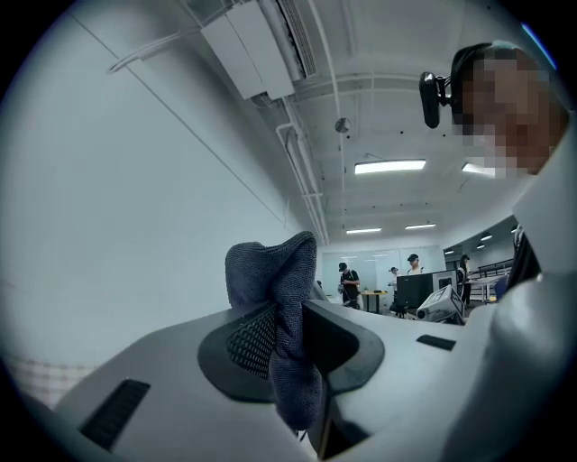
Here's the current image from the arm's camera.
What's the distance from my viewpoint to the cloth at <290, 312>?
I'd estimate 9.0 cm.

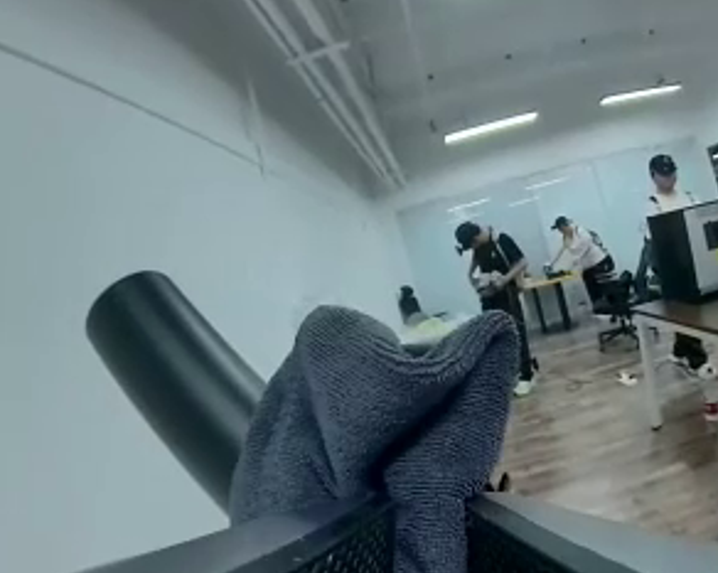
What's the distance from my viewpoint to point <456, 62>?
I'd estimate 416.8 cm.

